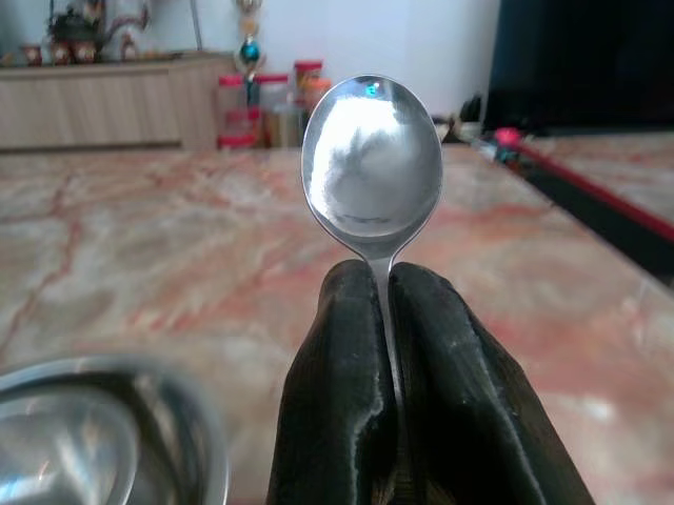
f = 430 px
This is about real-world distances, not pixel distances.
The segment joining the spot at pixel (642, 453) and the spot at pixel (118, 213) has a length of 23.3 inches.
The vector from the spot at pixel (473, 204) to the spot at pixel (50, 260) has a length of 19.6 inches.
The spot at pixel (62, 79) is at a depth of 36.0 inches.
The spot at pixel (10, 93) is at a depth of 36.6 inches.
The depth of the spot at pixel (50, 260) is 17.4 inches.
